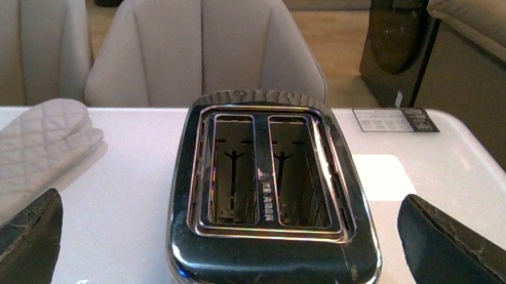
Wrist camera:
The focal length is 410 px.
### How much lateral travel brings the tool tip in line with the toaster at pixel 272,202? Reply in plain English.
Lining my fingers up with the toaster at pixel 272,202 takes a sideways move of 50 millimeters to the right.

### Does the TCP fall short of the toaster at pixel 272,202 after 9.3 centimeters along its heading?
yes

